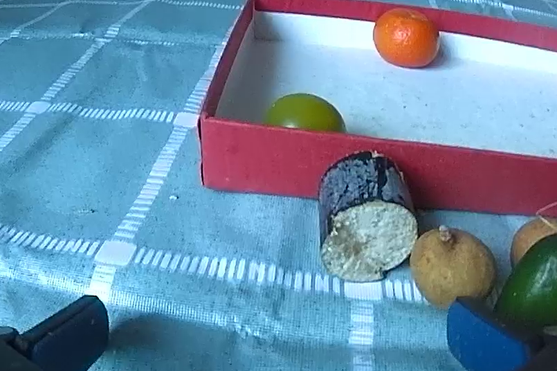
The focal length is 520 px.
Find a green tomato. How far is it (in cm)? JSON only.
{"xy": [304, 112], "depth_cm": 21.0}
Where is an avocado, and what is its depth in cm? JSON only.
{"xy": [546, 284], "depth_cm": 14.2}
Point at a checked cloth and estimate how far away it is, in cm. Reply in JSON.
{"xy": [17, 124], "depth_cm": 25.7}
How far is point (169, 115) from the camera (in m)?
0.271
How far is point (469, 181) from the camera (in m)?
0.199
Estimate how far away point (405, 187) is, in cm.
17.8
